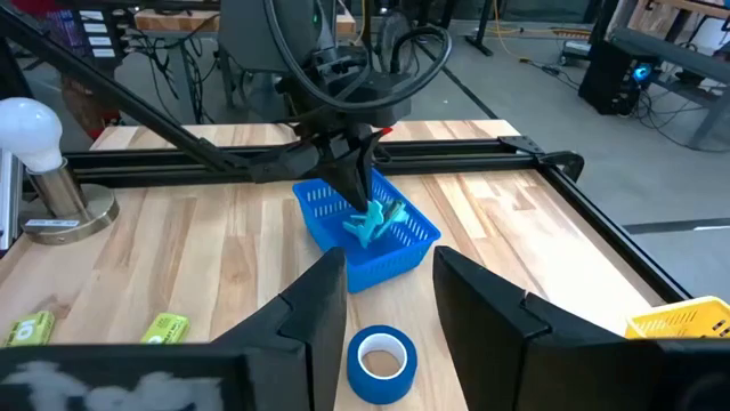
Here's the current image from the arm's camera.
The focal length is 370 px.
**Question:** How far forward must the end effector still travel before its fingertips come level with the blue tape roll at [382, 359]? (in cm) Digits only.
**Answer:** 17.3

**Question:** From the tips of the fingers, how far is it to the blue basket at [365, 247]? (in cm) Digits only.
**Answer:** 33.5

**Question:** wrist cam says up or down from the gripper axis for the blue tape roll at [382, 359]?
**Answer:** down

